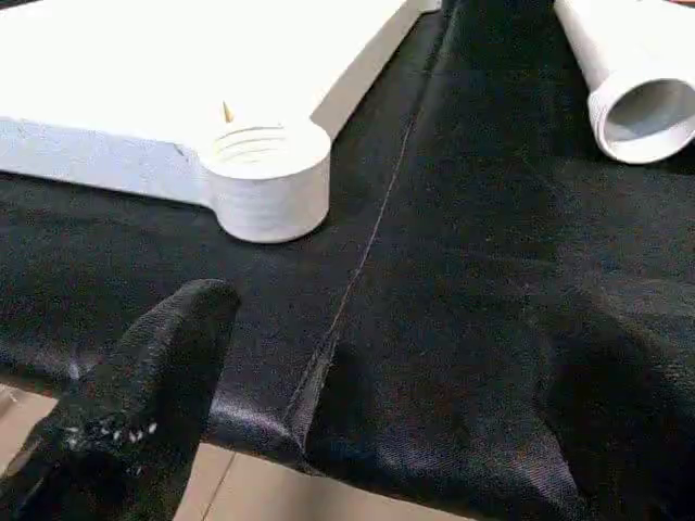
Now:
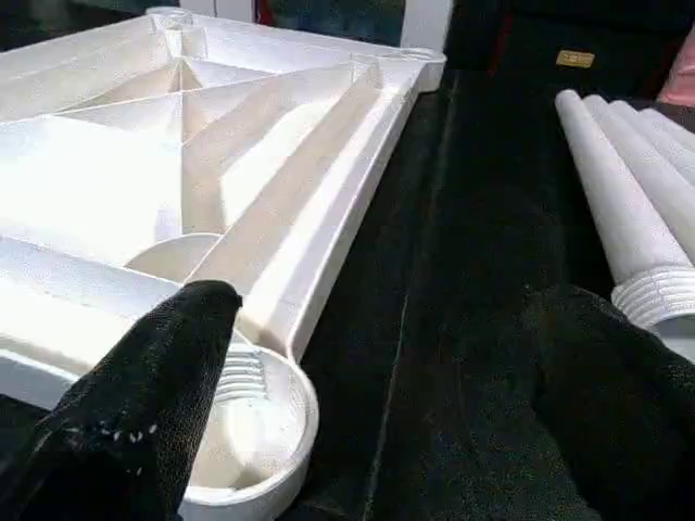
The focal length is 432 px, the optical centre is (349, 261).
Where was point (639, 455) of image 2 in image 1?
on the gripper
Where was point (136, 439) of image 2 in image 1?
on the gripper
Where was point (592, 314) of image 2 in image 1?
on the gripper
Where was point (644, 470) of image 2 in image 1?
on the gripper
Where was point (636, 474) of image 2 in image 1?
on the gripper
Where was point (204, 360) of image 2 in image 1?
on the gripper
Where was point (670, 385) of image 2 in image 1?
on the gripper
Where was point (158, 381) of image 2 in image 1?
on the gripper
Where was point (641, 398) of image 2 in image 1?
on the gripper
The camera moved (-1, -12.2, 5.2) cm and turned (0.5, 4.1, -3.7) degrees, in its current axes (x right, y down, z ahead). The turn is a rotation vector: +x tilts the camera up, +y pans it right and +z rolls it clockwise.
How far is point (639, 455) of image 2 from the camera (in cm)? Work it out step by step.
In image 1: it moves with the camera, so can't triangulate
Depth ≈ 6.6 cm
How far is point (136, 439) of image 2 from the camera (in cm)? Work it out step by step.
In image 1: it moves with the camera, so can't triangulate
Depth ≈ 6.2 cm
